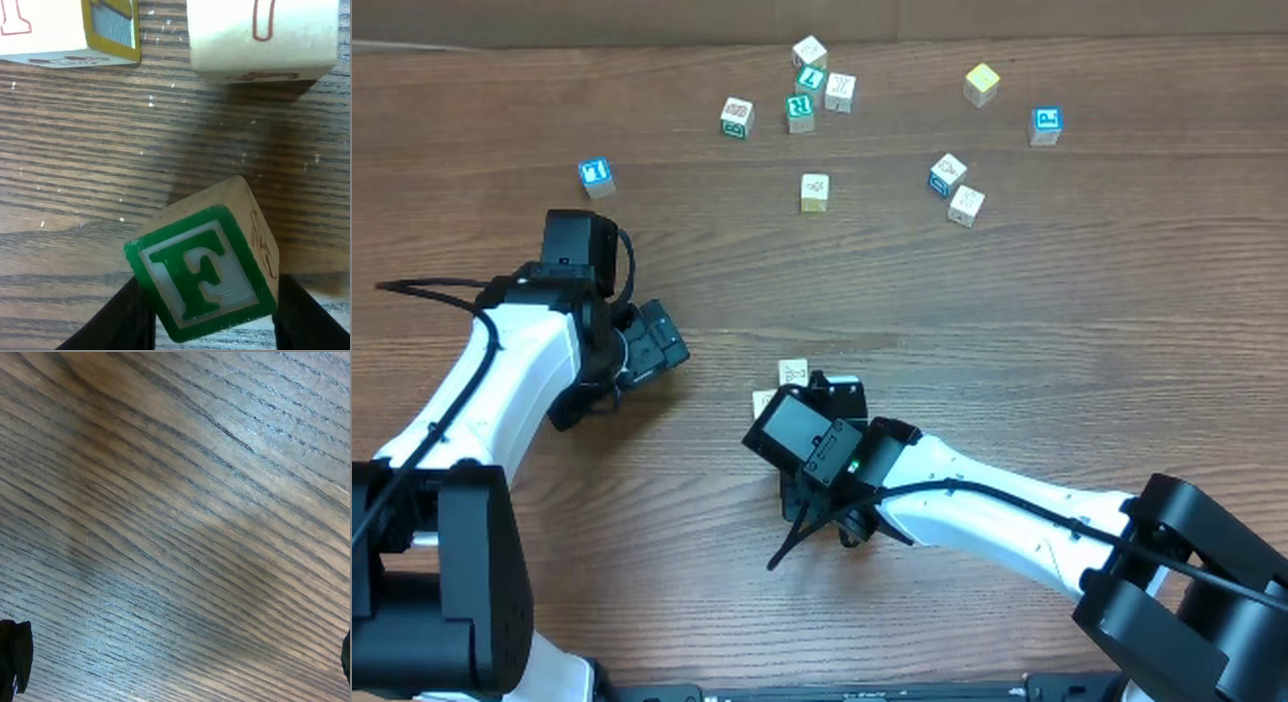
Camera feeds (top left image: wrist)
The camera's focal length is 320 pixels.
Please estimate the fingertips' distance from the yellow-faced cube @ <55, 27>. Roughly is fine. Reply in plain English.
Straight-line range from the fingertips to the yellow-faced cube @ <55, 27>: 8 cm.

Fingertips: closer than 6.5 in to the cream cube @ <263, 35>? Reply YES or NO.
YES

